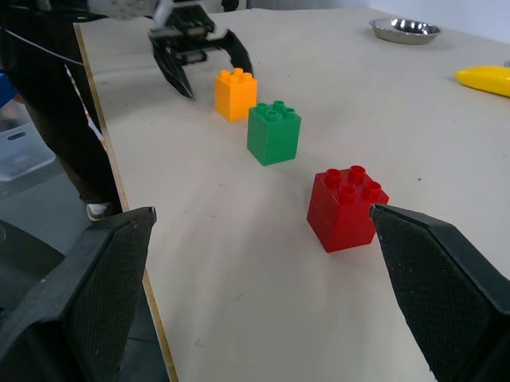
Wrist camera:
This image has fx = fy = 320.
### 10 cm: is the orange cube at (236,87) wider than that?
no

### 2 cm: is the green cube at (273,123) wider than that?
yes

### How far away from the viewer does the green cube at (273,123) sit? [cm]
23.8 cm

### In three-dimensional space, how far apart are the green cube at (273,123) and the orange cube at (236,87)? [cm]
8.1 cm

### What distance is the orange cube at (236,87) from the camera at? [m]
0.297 m

